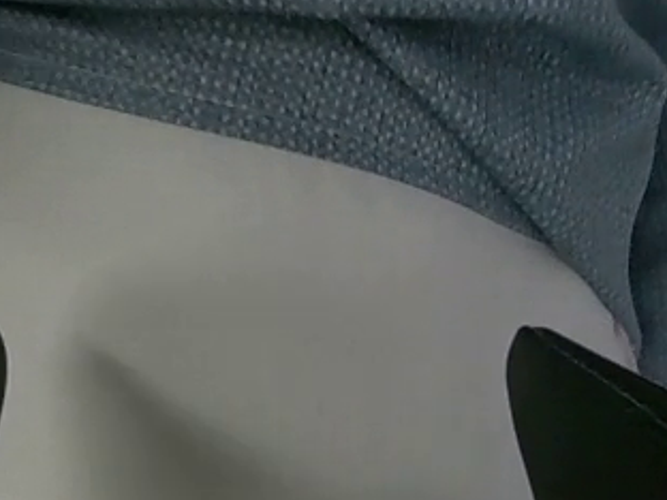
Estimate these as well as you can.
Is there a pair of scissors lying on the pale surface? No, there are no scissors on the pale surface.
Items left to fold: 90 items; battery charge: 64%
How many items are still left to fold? 90 items
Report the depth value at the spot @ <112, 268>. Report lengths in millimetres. Roughly 172 mm.
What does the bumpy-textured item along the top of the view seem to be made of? It seems to be made of a textured woven or knitted fabric.
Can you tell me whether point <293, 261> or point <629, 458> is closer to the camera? Point <629, 458>.
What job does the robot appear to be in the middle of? It seems to be handling a piece of cloth, perhaps to fold or move it, though the exact task isn't clear.
